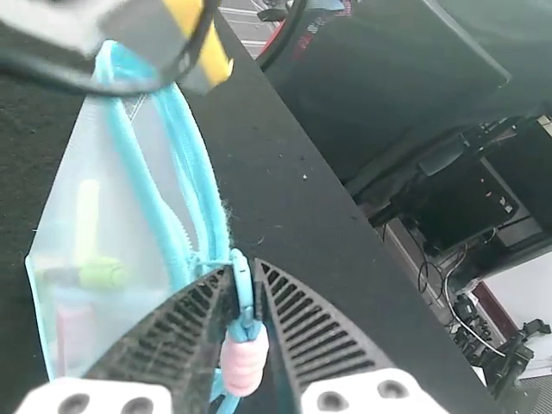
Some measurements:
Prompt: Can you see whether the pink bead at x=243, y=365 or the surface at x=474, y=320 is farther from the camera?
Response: The surface at x=474, y=320.

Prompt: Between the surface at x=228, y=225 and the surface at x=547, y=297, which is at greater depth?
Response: The surface at x=547, y=297.

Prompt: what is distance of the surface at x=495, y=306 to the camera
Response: 1.54 meters.

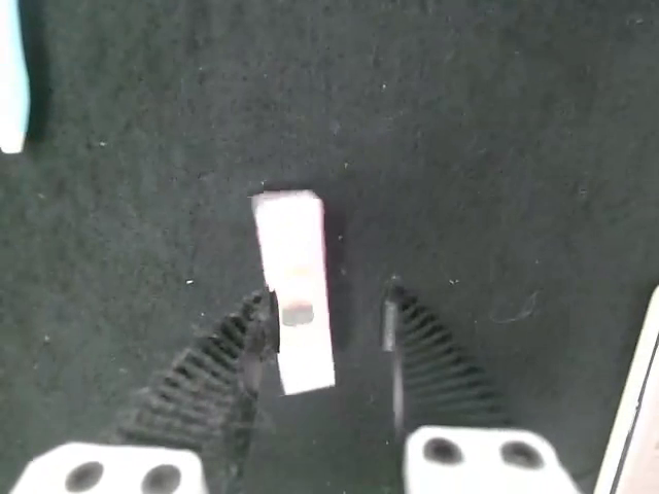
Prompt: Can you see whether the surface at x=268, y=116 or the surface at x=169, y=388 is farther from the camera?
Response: The surface at x=268, y=116.

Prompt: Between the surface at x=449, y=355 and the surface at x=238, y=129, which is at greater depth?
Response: The surface at x=238, y=129.

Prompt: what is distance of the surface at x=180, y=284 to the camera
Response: 0.15 meters.

